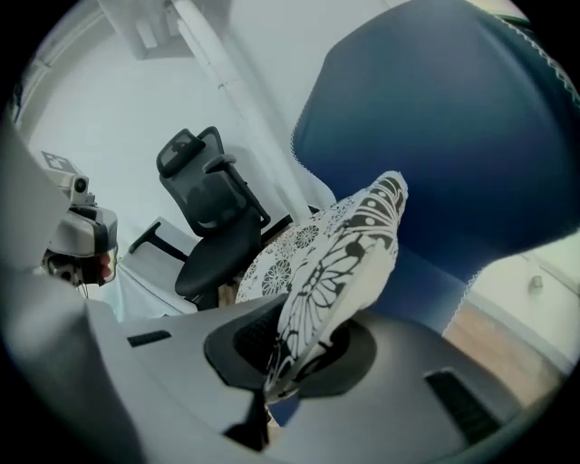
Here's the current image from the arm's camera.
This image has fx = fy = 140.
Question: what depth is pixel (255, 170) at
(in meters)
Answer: 1.036 m.

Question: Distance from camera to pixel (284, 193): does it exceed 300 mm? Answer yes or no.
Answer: Yes.

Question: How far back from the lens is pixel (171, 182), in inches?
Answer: 27.8 in.

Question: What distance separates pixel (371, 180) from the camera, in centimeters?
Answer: 21.9 cm.

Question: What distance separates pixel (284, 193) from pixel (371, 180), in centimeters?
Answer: 54.3 cm.

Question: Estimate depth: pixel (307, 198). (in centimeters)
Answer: 103.1 cm.

